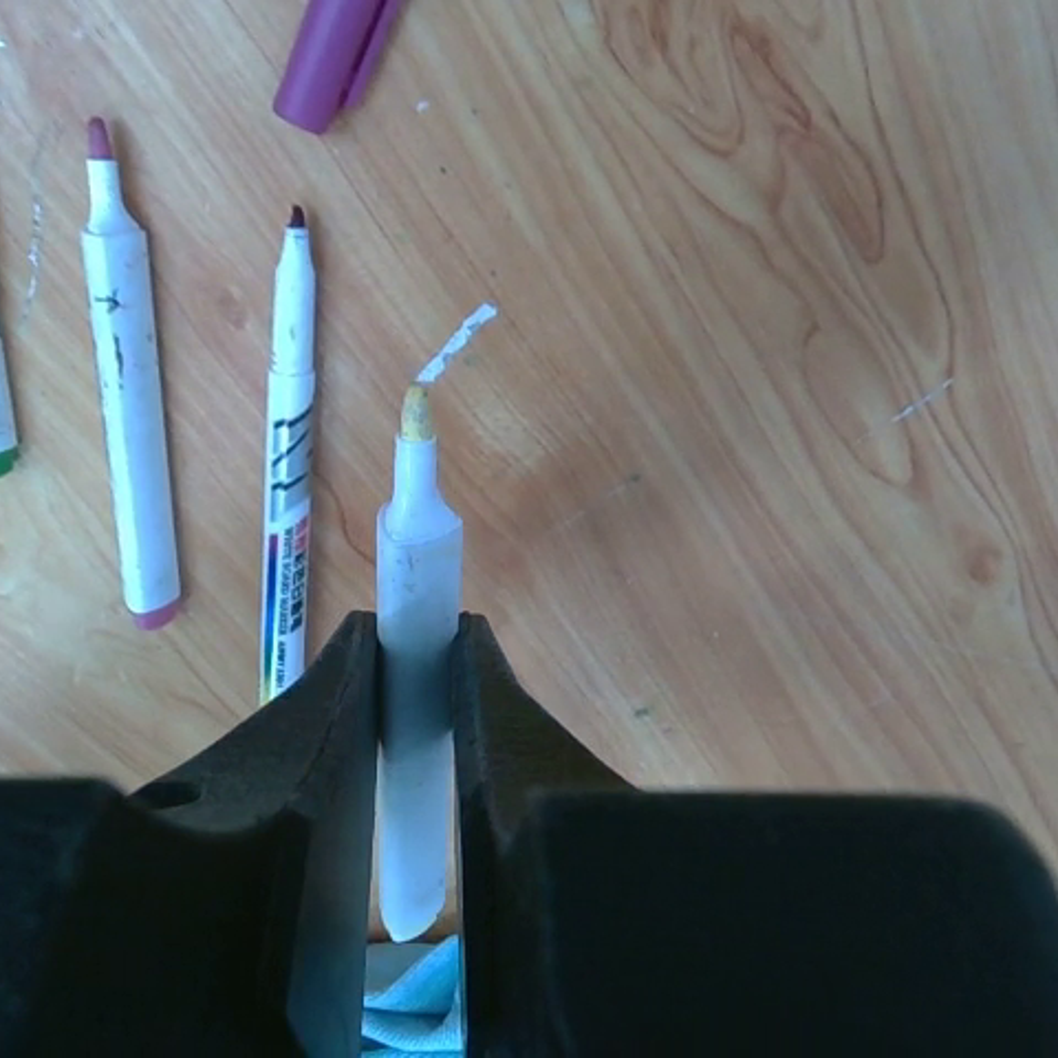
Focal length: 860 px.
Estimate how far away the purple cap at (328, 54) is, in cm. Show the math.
Real size ≈ 1.4 cm
Edge pixels: (297, 40), (371, 73)
Size in pixels = √((371 − 297)² + (73 − 40)²) = 81 px
Distance from the camera = focal length × real size ÷ size in pixels = 860 × 1.4 ÷ 81 = 14.9 cm
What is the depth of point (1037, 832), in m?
0.238
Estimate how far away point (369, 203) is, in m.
0.172
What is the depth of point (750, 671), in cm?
21.8
